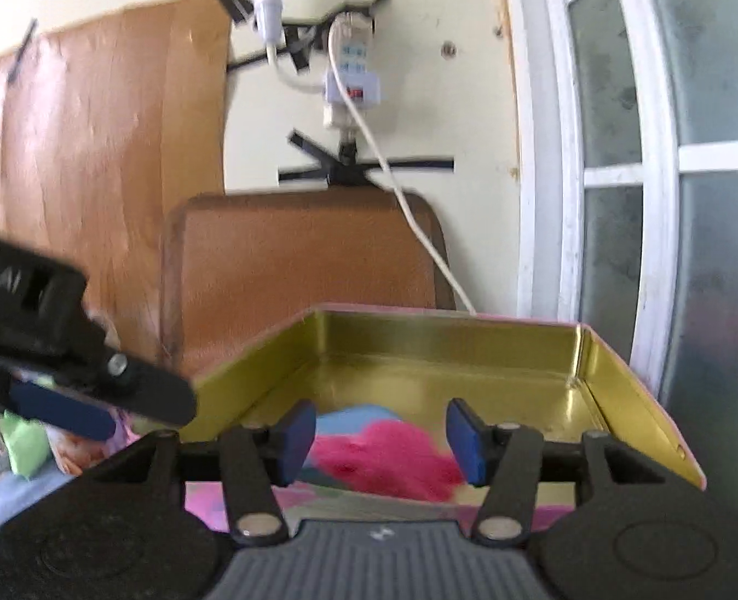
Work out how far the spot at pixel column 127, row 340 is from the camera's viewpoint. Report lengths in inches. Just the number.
20.1
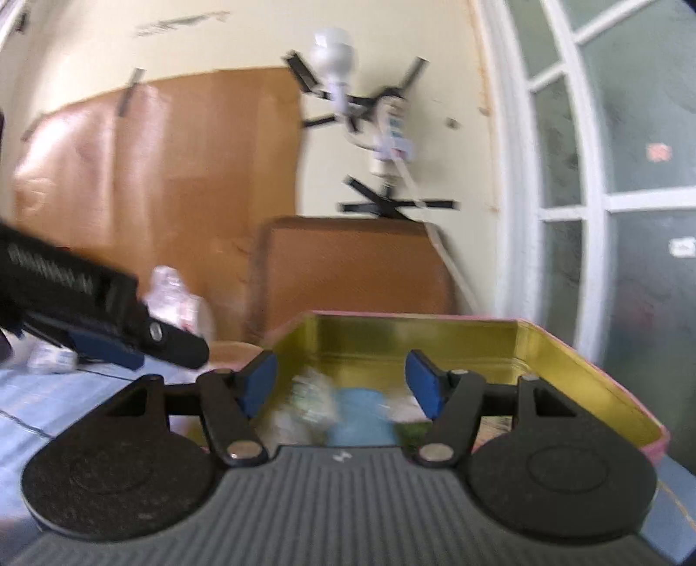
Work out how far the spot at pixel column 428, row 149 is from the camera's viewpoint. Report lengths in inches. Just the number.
23.8
